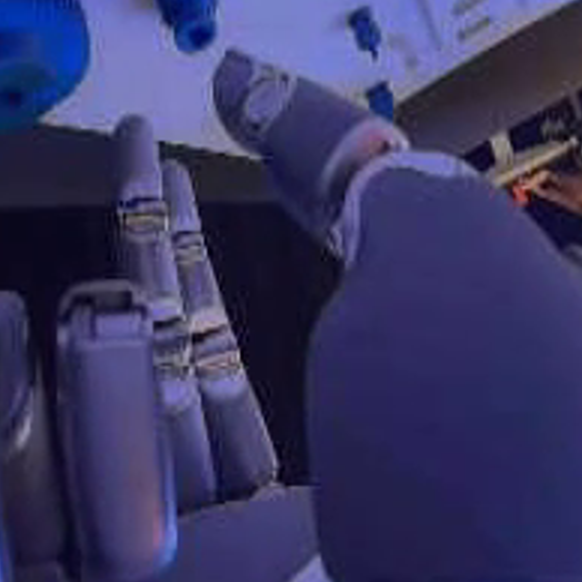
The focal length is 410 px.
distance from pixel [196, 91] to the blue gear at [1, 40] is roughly 0.113 m
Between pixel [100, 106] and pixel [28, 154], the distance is 0.053 m.
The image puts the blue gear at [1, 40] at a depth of 0.097 m.
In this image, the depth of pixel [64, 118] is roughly 0.170 m.
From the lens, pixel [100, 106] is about 0.175 m away.
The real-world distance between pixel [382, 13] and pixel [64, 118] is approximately 0.171 m.
